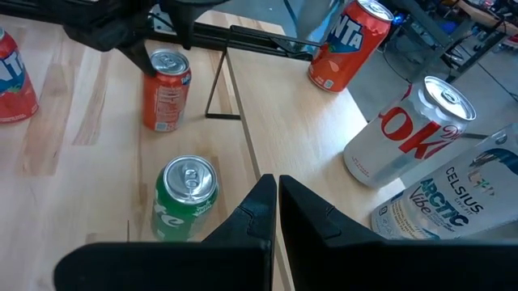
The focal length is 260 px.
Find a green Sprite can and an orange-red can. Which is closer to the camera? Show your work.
Green Sprite can: at (186, 188), depth: about 25.3 cm
Orange-red can: at (358, 32), depth: about 32.3 cm
Comparison: 25.3 < 32.3
Closer to the camera: green Sprite can
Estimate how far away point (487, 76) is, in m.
3.85
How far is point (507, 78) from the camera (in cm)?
375.8
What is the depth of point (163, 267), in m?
0.04
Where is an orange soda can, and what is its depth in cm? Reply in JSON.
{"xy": [19, 100], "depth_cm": 33.3}
